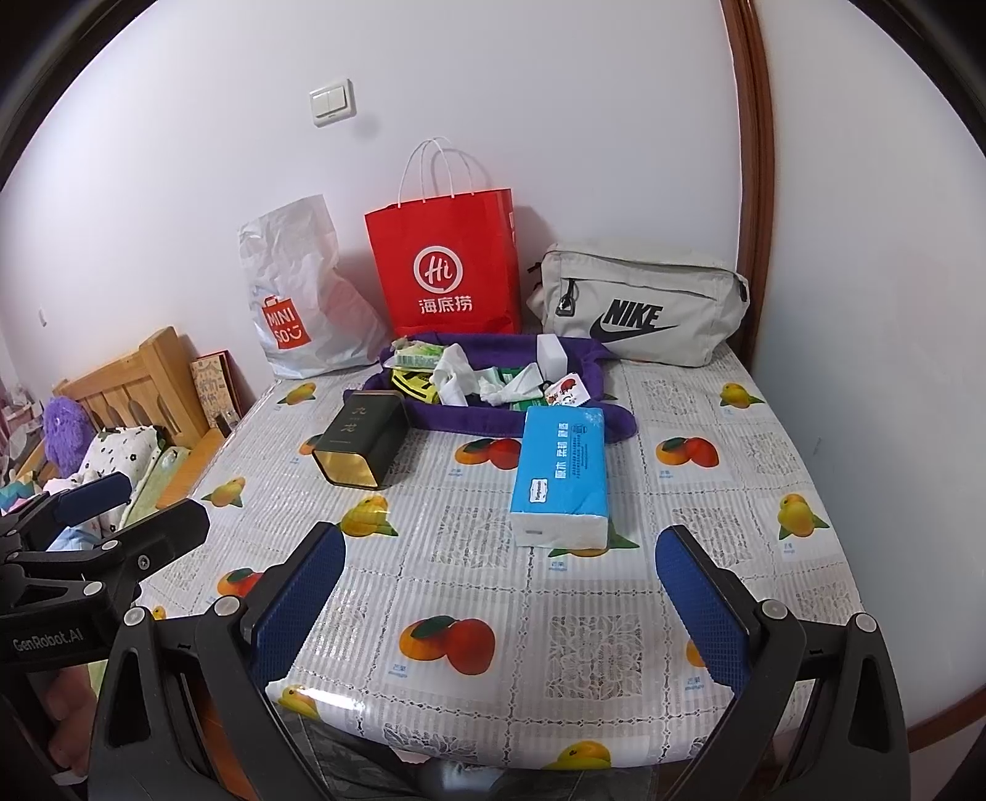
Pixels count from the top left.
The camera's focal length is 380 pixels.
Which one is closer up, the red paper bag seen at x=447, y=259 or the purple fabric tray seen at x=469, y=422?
purple fabric tray
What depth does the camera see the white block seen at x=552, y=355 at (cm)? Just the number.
53.3
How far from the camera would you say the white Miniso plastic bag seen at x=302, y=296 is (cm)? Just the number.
54.0
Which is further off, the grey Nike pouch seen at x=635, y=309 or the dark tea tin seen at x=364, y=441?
grey Nike pouch
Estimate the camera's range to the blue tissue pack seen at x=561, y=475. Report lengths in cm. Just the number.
34.6
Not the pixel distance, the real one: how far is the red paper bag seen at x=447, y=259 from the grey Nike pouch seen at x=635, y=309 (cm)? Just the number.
31.2
